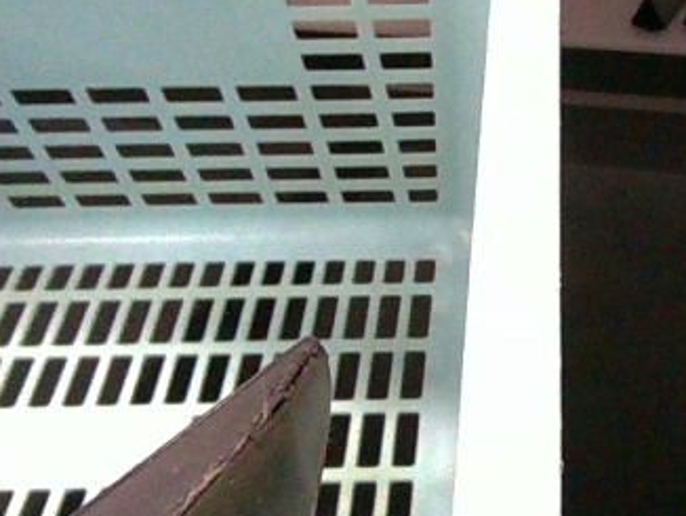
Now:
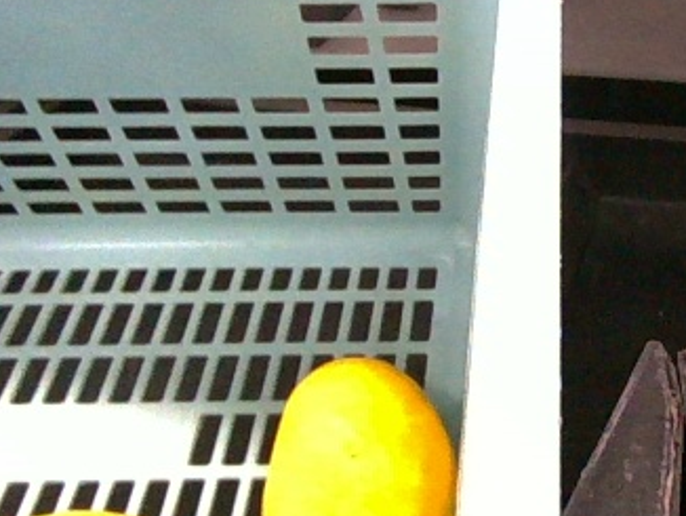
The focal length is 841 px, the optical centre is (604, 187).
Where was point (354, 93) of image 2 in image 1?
[344, 80]
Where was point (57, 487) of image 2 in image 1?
[43, 496]
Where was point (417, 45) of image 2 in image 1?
[409, 28]
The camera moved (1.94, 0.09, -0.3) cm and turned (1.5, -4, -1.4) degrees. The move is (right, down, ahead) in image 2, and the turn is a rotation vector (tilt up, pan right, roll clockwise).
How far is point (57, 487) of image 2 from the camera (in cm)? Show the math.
In image 1: (43, 496)
Lens distortion: too large to triangulate
Depth by eye ≈ 32.1 cm
